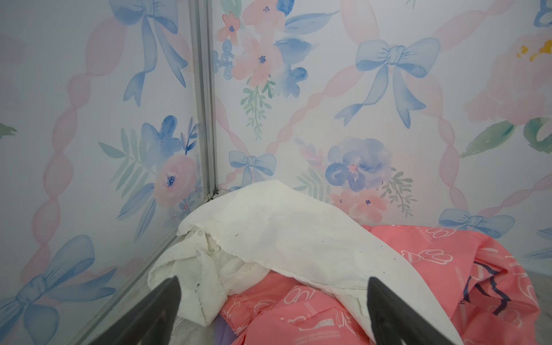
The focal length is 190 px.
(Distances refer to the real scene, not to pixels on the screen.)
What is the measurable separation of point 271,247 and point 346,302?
0.140 metres

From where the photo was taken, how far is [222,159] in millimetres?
576

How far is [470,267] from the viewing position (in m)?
0.278

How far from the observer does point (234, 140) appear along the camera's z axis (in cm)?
53.8

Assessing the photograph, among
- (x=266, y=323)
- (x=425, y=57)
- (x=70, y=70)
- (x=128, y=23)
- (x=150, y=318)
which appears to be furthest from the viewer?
(x=425, y=57)

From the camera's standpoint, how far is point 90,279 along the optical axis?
1.016 ft

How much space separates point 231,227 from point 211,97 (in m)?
0.310

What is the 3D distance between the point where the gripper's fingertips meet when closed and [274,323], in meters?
0.131

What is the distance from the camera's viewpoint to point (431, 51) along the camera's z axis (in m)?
0.359

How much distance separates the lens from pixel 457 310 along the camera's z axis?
28.8 centimetres

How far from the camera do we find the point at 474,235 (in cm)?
31.4

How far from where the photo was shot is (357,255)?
31.7 centimetres

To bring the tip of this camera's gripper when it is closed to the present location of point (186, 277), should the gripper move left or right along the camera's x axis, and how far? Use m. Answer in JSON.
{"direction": "left", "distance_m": 0.144}

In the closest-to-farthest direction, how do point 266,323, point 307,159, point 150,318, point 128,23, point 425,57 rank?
point 150,318, point 266,323, point 128,23, point 425,57, point 307,159

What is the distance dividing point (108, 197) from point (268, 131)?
1.142 feet

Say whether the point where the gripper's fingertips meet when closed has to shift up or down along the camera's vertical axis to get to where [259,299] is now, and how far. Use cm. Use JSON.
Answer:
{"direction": "down", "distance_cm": 11.7}

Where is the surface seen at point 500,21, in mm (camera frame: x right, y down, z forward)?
(380, -241, 322)

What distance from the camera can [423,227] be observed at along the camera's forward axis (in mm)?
372

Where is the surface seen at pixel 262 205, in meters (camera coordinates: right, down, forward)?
(-0.021, 0.058, 0.414)

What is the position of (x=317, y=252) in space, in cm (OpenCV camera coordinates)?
(7.7, 11.9, 32.3)

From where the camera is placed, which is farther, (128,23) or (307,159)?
(307,159)

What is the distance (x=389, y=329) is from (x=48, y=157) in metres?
0.356

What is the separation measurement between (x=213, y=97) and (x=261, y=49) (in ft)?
0.533

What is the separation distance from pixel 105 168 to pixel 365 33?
0.507 metres

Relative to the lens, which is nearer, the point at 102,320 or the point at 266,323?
the point at 266,323

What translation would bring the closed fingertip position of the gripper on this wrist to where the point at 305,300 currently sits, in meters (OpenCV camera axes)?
(0.040, 0.085, 0.133)

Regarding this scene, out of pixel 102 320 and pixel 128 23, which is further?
pixel 102 320
